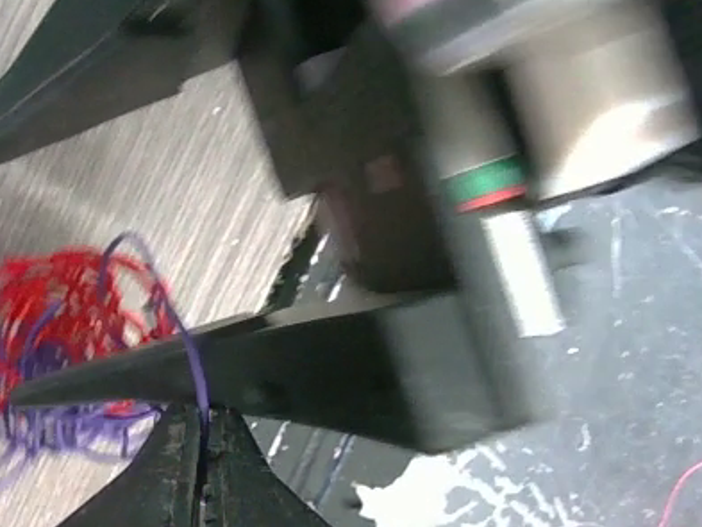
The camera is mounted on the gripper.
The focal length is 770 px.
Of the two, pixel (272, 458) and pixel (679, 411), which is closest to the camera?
pixel (272, 458)
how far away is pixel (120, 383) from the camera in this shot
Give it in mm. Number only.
157
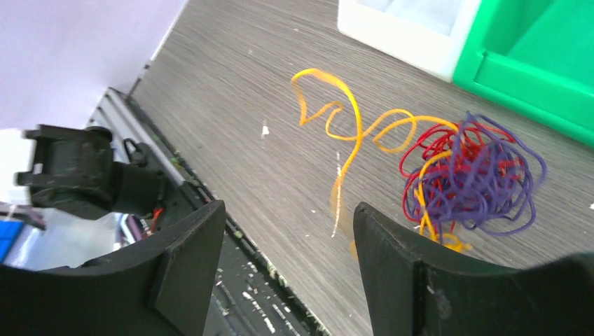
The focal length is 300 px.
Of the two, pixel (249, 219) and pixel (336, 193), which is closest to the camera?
pixel (336, 193)
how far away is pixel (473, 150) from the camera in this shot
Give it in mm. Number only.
200
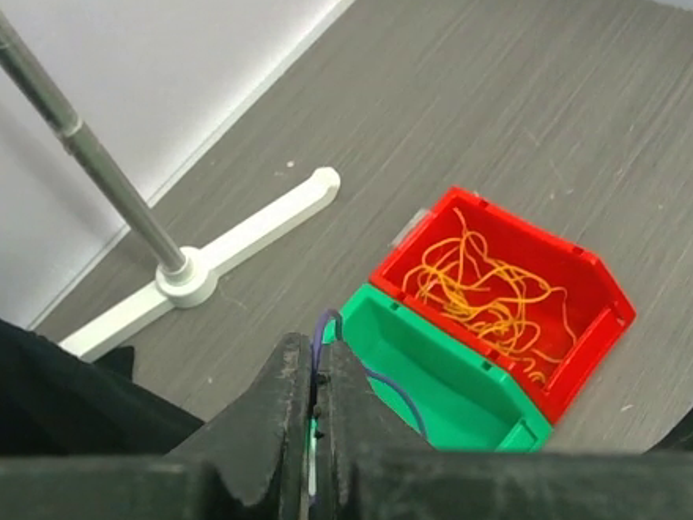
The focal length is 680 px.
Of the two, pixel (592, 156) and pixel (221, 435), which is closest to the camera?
pixel (221, 435)
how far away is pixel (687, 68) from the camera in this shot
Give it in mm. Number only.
722
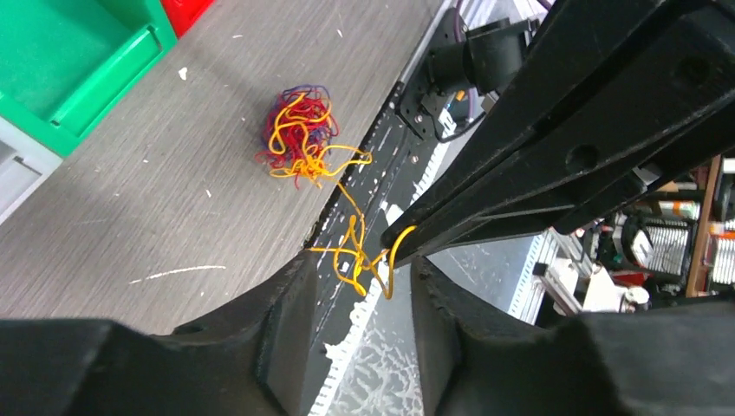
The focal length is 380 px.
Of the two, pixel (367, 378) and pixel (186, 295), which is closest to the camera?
pixel (186, 295)
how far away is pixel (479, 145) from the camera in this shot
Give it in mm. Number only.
131
